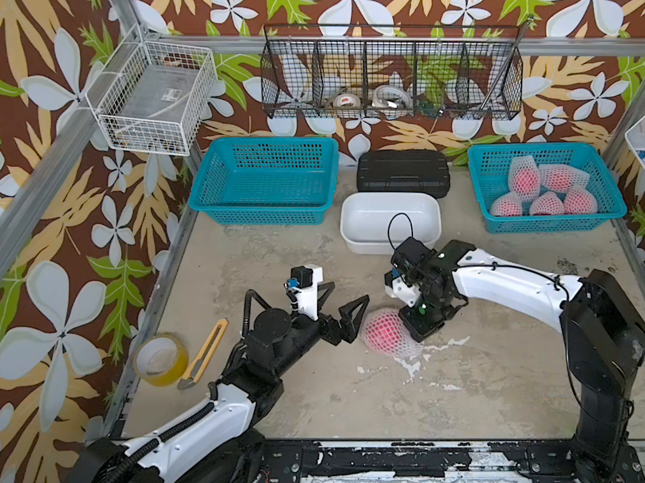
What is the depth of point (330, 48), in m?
0.937
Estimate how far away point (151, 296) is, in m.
1.024
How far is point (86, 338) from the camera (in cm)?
78.2
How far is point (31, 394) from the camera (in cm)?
65.5
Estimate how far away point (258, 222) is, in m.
1.090
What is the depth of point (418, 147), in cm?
121.7
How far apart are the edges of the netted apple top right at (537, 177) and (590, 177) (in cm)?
13.7
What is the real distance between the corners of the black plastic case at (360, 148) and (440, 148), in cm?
23.3
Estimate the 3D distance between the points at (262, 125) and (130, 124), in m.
0.411
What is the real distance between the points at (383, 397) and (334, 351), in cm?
14.0
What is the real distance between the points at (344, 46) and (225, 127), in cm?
43.0
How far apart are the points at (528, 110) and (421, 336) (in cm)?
68.7
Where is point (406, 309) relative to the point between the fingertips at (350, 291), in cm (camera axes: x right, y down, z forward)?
10.8, 3.1, -2.0
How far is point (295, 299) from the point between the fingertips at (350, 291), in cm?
13.6
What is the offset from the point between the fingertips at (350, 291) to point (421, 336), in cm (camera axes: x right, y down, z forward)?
13.3, 7.3, -4.8
